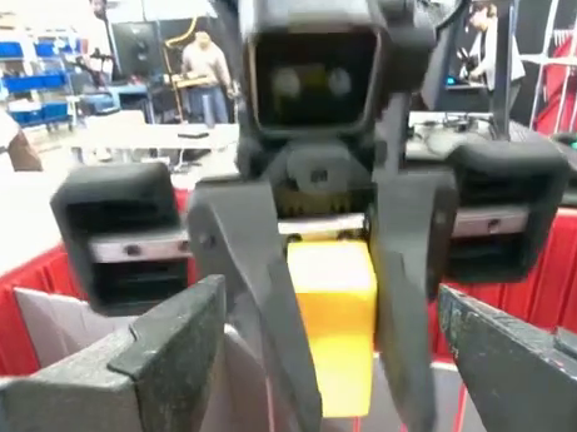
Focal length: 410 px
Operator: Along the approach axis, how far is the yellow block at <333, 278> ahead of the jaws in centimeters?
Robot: Looks like 1.4 cm.
